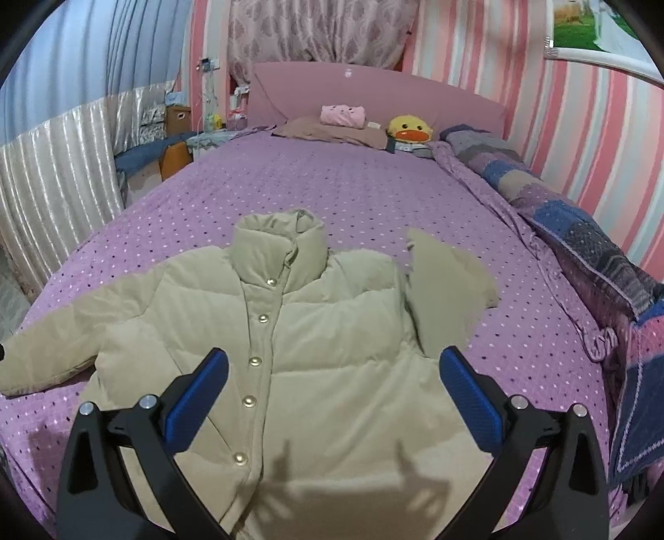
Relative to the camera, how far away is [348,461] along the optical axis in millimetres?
210

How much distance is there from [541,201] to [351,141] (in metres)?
1.09

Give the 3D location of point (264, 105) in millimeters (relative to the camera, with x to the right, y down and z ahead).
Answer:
(-504, -1225, 1536)

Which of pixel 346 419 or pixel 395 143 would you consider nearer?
pixel 346 419

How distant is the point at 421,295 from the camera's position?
1.142ft

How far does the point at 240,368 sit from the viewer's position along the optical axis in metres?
0.29

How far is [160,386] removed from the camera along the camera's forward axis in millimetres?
210

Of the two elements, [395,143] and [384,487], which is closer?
[384,487]

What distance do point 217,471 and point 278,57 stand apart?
2158 mm

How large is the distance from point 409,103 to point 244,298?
173.8 cm

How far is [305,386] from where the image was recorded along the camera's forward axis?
0.27 m

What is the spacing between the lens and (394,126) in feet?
4.75

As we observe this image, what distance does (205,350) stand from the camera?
0.969ft

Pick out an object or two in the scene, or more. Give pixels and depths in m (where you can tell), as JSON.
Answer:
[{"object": "patchwork quilt", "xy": [581, 233]}, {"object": "bed", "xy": [353, 183], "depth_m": 0.861}, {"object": "flat brown pillow", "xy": [332, 131], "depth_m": 1.401}, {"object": "round yellow duck plush", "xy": [409, 130], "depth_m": 1.399}]

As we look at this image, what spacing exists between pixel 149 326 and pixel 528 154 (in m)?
2.02

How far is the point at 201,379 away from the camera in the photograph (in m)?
0.09

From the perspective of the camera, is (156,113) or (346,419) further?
(156,113)

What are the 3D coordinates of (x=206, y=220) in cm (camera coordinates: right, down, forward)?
(-33.4, -13.8, 60.4)
